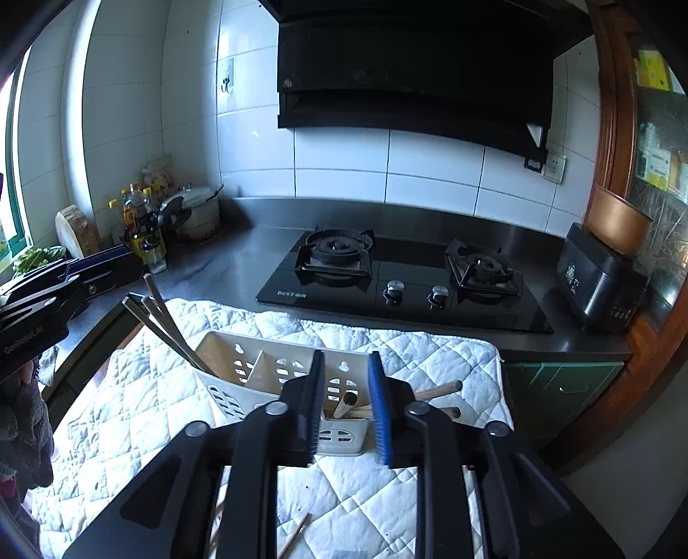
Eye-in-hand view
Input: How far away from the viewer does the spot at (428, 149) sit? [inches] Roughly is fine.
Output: 29
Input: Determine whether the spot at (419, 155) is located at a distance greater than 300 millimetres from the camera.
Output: Yes.
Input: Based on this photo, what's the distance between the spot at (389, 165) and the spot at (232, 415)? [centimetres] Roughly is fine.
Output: 83
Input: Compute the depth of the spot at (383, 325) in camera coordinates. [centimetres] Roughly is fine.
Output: 54
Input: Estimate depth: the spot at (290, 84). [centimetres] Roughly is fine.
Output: 61
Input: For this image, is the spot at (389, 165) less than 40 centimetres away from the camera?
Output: No.
